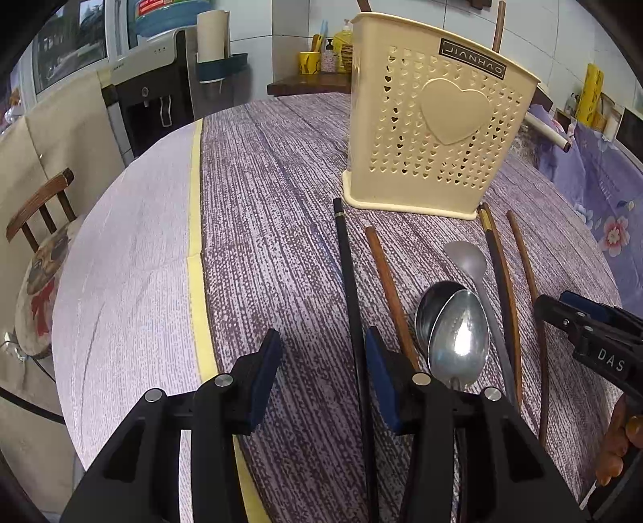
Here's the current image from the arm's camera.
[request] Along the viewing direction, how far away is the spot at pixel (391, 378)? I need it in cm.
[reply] 7.8 cm.
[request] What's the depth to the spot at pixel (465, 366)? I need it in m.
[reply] 0.109 m.
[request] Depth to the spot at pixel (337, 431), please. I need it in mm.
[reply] 100 mm.
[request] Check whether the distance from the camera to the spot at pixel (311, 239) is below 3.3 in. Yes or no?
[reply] No.
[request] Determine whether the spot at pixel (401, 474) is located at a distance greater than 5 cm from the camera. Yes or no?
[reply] Yes.
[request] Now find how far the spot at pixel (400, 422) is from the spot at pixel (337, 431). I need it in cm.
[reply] 5.4 cm.
